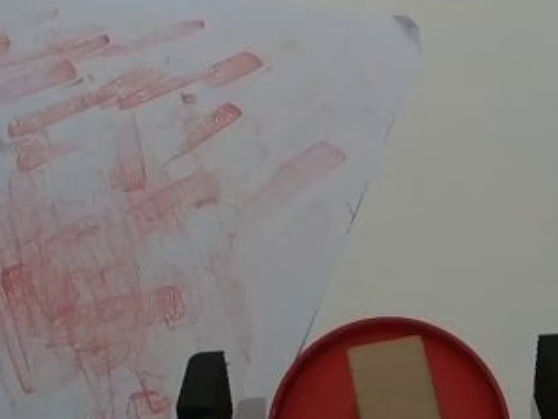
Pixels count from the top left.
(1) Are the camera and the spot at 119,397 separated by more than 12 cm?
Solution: yes
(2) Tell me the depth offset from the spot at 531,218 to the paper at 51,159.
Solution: 3.7 cm
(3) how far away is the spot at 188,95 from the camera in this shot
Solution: 28.3 cm
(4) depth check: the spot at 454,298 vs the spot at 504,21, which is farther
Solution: the spot at 504,21
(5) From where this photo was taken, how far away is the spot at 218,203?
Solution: 25.4 cm
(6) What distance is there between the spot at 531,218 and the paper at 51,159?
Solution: 17.1 cm
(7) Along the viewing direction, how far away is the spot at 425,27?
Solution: 28.6 cm
